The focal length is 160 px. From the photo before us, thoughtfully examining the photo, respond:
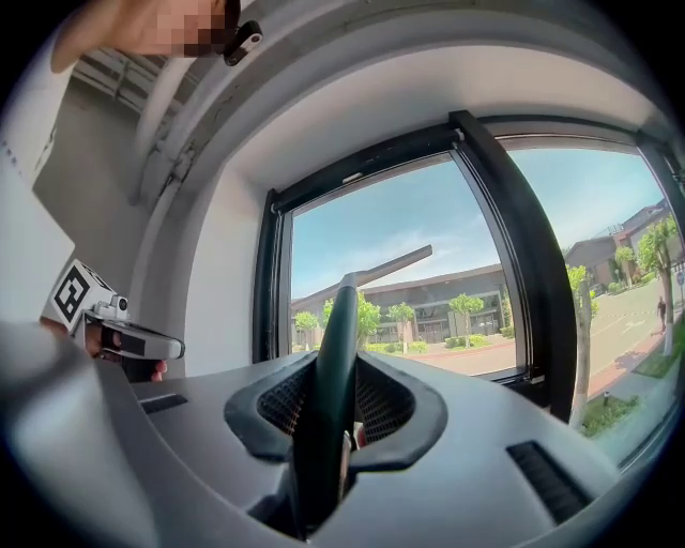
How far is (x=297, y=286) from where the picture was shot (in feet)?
2.344

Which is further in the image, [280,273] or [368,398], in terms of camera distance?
[280,273]

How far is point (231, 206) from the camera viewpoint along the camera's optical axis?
1.922ft

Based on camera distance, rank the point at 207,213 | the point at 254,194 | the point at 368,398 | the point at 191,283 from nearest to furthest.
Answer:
the point at 368,398 → the point at 191,283 → the point at 207,213 → the point at 254,194

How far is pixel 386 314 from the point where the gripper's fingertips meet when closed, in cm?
44.3

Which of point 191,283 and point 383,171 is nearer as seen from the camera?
point 191,283

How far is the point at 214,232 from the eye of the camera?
50.8 centimetres

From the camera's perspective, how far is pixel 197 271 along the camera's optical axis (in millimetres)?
436

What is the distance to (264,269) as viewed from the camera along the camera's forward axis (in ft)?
2.148

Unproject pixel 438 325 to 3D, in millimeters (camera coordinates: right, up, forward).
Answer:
(295, -163, 422)

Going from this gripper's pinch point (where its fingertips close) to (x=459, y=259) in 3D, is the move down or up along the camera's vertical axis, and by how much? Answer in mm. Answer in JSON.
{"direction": "up", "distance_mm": 88}

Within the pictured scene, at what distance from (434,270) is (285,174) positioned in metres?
0.761

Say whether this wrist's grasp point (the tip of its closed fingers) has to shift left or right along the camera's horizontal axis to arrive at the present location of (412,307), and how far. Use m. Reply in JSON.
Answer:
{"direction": "right", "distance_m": 0.238}

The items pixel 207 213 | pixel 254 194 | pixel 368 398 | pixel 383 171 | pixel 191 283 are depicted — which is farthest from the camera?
pixel 254 194

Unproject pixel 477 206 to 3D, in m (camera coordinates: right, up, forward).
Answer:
(0.461, 0.216, 0.418)

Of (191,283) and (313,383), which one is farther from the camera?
(191,283)

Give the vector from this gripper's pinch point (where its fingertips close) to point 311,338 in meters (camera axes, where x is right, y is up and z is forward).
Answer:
(-0.099, -0.216, 0.504)

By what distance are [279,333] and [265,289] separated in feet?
0.615

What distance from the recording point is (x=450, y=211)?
1.531 ft

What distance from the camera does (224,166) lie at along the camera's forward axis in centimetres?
57.1

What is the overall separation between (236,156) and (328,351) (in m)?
0.837

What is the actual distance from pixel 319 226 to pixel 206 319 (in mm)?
589

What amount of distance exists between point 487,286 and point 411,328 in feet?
0.855

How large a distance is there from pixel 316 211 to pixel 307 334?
0.573 metres

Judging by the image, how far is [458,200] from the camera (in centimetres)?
45.5

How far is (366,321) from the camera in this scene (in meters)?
0.532

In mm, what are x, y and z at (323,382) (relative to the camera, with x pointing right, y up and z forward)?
(-8, -63, 80)
